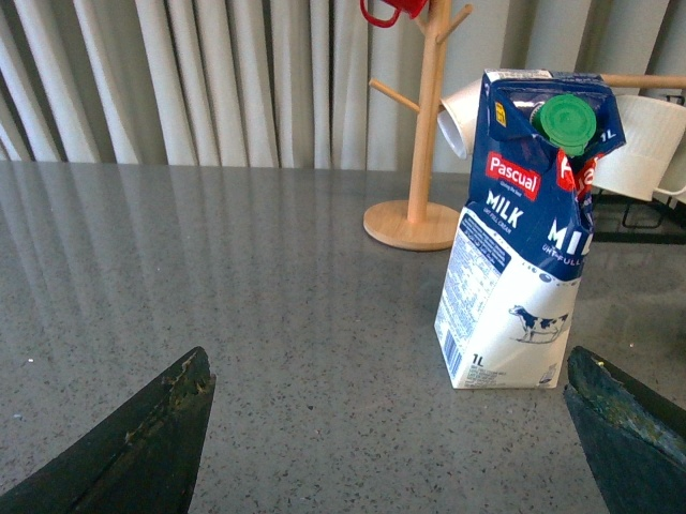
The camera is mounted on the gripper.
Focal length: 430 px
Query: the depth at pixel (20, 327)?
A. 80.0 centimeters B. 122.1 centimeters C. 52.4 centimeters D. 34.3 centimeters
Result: D. 34.3 centimeters
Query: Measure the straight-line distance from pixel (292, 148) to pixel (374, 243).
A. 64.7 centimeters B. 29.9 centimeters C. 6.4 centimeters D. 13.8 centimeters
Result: B. 29.9 centimeters
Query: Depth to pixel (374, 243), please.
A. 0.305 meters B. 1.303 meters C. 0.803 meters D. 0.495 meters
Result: D. 0.495 meters
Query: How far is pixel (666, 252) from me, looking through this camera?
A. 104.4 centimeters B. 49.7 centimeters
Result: B. 49.7 centimeters
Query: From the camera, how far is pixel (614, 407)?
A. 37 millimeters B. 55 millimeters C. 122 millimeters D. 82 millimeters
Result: D. 82 millimeters
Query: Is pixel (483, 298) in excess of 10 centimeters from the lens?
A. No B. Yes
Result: B. Yes
